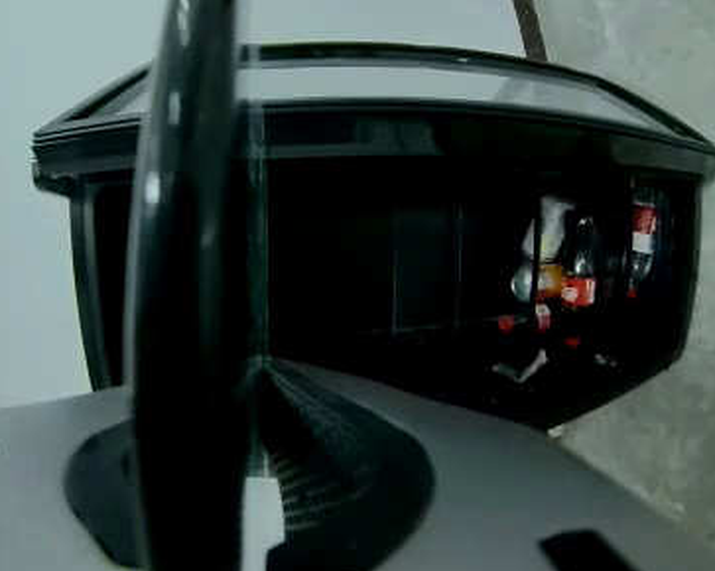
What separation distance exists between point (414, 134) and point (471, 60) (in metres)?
0.43

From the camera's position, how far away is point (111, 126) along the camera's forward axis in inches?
6.02

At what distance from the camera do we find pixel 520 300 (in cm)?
58.8

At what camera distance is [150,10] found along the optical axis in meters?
0.36

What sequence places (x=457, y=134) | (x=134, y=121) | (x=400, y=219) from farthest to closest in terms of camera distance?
1. (x=400, y=219)
2. (x=457, y=134)
3. (x=134, y=121)

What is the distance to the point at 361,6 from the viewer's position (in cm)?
50.8

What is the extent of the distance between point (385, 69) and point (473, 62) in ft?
0.62

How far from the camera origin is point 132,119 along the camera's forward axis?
15.7 cm

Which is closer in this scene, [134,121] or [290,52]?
[134,121]

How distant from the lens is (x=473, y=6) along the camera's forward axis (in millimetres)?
576

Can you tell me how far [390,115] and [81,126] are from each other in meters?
0.25

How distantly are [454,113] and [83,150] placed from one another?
0.31 m

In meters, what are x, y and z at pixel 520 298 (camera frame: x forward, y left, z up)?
(0.587, -0.314, -0.034)

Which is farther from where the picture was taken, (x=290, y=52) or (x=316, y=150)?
(x=290, y=52)

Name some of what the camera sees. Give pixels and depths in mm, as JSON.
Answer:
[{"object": "shelf", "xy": [400, 251], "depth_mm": 606}]

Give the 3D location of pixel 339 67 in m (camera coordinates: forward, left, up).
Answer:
(0.415, 0.009, 0.356)

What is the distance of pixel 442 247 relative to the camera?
622 mm

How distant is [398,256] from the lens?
608mm
